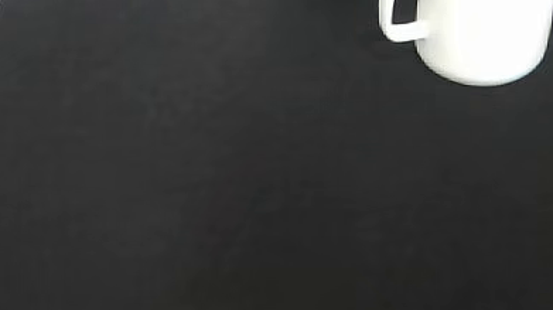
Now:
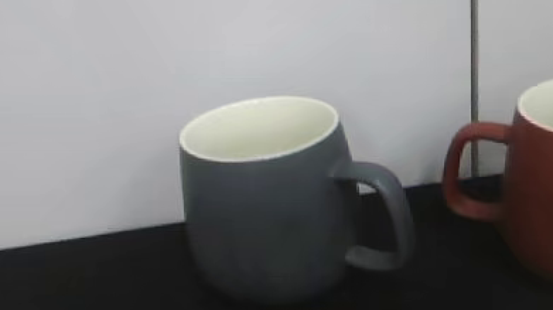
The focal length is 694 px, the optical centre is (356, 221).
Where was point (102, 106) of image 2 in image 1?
out of view
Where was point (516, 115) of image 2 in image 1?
out of view
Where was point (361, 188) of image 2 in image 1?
out of view
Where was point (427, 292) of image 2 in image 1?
out of view
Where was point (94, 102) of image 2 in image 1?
out of view
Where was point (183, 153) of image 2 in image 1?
out of view
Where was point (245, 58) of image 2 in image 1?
out of view
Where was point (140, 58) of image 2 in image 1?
out of view
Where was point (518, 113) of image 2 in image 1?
out of view
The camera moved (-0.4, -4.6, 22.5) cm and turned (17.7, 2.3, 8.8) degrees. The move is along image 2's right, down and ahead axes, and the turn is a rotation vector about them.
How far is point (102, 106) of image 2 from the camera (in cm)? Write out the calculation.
Same point in image 1: out of view, so can't triangulate
Estimated depth ~ 38.7 cm
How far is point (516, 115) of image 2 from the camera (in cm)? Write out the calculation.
Same point in image 1: out of view, so can't triangulate
Estimated depth ~ 32.7 cm
